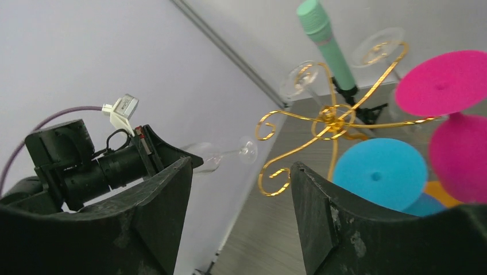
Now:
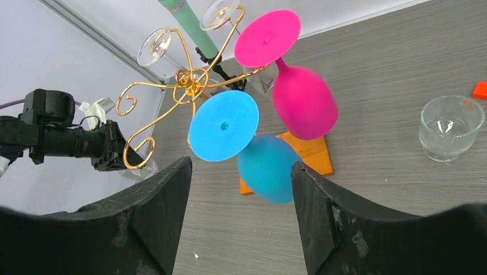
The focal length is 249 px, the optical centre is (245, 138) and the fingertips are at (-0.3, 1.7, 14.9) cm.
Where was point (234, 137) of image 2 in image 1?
[388, 193]
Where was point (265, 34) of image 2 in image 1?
[440, 77]
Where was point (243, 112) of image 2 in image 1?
[403, 166]
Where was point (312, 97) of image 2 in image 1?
out of view
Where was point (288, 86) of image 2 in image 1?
[459, 140]
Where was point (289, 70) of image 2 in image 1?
[463, 120]
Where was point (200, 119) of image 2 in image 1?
[346, 164]
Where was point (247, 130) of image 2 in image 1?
[407, 188]
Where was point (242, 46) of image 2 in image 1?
[405, 90]
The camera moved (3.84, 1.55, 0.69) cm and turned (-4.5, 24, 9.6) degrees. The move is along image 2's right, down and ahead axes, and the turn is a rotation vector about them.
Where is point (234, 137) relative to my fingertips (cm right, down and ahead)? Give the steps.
Same point in image 1: (388, 193)
Lens distortion: small
Corrected for the turn = (388, 193) rotated by (4.5, -24, -9.6) degrees = (275, 154)
Disparity in x = 275 - 234 = 41 px
Pixels from centre = 275 - 245 = 30 px
Depth = (focal length * move right - pixels from centre * move ahead) / disparity = (249 * 3.84 - 30 * 0.69) / 41 = (956.16 - 20.7) / 41 = 935.46 / 41 = 22.8 cm
Right of the camera = (x - centre x) * depth / focal length = (234 - 245) * 22.8 / 249 = -1.0 cm
Down from the camera = (y - centre y) * depth / focal length = (137 - 138) * 22.8 / 249 = -0.1 cm
Offset = (right, down, depth) - fingertips = (-1.0, -0.1, 22.8) - (-0.3, 1.7, 14.9) = (-0.7, -1.8, 7.9) cm
Between the fingers? no
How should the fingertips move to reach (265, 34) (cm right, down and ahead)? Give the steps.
Same point in image 1: (440, 77)
Lens distortion: small
Corrected for the turn = (440, 77) rotated by (4.5, -24, -9.6) degrees = (299, 50)
Disparity in x = 299 - 265 = 34 px
Pixels from centre = 299 - 245 = 54 px
Depth = (focal length * move right - pixels from centre * move ahead) / disparity = (249 * 3.84 - 54 * 0.69) / 34 = (956.16 - 37.26) / 34 = 918.9 / 34 = 27.0 cm
Right of the camera = (x - centre x) * depth / focal length = (265 - 245) * 27.0 / 249 = 2.2 cm
Down from the camera = (y - centre y) * depth / focal length = (34 - 138) * 27.0 / 249 = -11.3 cm
Offset = (right, down, depth) - fingertips = (2.2, -11.3, 27.0) - (-0.3, 1.7, 14.9) = (2.5, -13.0, 12.1) cm
Between the fingers? no
